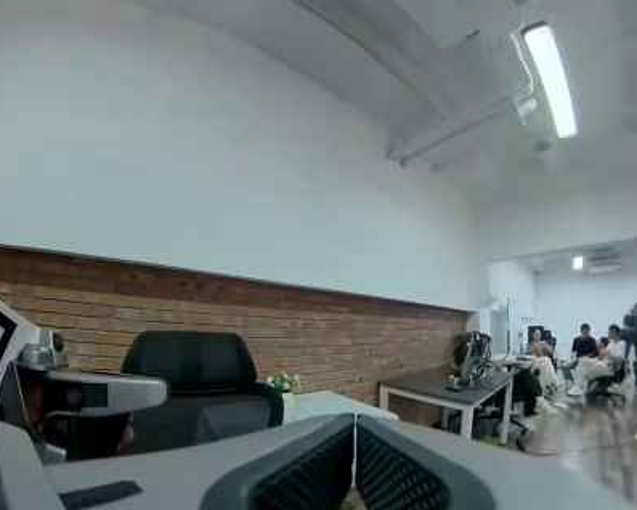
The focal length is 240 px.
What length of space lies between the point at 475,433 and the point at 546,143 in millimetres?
2944

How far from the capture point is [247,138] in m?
1.372

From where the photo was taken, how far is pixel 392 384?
61.66 inches

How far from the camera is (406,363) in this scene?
1.895 m

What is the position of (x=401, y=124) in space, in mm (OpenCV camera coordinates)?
(755, -1276, 2163)

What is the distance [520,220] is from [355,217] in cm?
231.9

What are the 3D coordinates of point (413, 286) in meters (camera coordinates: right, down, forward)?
(0.803, 0.253, 1.952)

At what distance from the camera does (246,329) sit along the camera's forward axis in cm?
126.8

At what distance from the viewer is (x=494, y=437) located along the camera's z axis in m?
1.582

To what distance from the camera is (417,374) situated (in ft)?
6.037

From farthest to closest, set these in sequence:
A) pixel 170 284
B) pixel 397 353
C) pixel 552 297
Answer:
pixel 552 297
pixel 397 353
pixel 170 284

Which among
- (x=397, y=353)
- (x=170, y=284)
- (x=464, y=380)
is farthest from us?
(x=397, y=353)

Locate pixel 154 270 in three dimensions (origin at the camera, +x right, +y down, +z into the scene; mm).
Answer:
(-797, 50, 1098)

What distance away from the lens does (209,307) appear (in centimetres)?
119.8

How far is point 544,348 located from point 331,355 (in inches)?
140.45

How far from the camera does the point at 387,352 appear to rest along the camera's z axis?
178.9cm

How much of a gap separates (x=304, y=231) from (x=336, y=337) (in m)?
0.725

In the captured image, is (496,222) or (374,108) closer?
(374,108)

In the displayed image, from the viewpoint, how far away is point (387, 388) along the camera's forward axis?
1.579 m

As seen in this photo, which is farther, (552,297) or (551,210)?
(552,297)

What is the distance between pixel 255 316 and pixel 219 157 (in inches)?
34.25

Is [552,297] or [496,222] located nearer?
[496,222]

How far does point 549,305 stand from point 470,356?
13.468 feet
